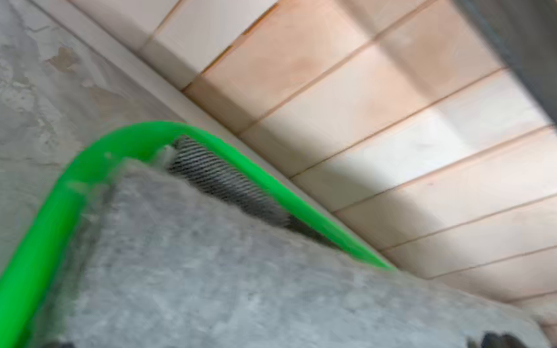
Prompt: Work out how far the scarf at (259, 314) is from the camera's viewpoint. (Unit: mm) A rough figure will do. Number only.
Response: 204

Prompt: Work out how far the spot at pixel (470, 312) is from the camera's viewpoint. (Unit: mm) A rough figure will do. Number only.
Response: 273

Prompt: Work out how far the spot at pixel (70, 23) is from the camera's viewpoint. (Unit: mm) A rough figure will do. Number only.
Response: 329

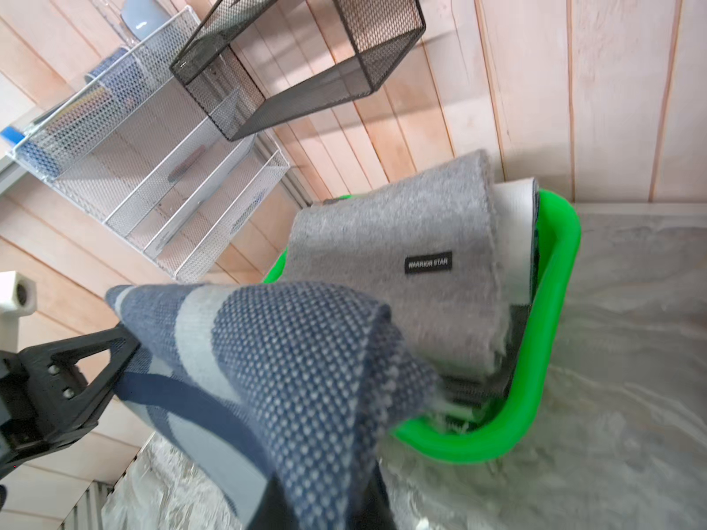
Prompt: Work out how far the spot at pixel (534, 87) is from the camera's viewpoint. (Unit: mm) A rough figure will do. Number only.
Response: 371

Prompt: Work out how far the folded plain grey cloth at (397, 239) is from the camera's viewpoint. (Unit: mm) A rough figure will do. Number only.
Response: 343

Prompt: Work out how far the spot at pixel (572, 161) is from the camera's viewpoint. (Unit: mm) A rough figure will do. Number only.
Response: 411

